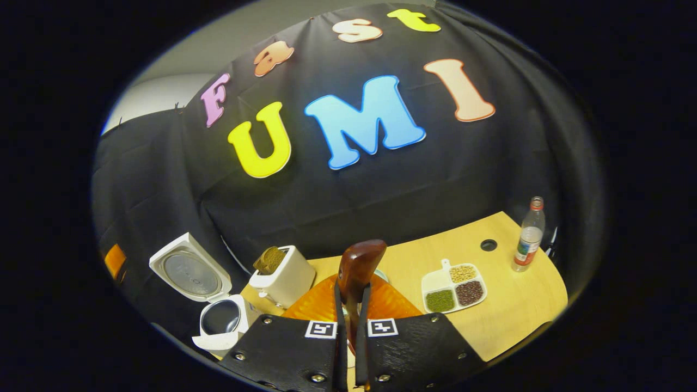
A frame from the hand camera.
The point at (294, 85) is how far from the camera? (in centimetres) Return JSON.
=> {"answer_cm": 48.7}
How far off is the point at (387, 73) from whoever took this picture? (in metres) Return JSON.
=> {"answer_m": 0.410}
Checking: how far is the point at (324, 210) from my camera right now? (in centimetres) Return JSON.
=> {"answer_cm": 63.6}
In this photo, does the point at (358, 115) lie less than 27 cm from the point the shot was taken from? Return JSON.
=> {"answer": false}
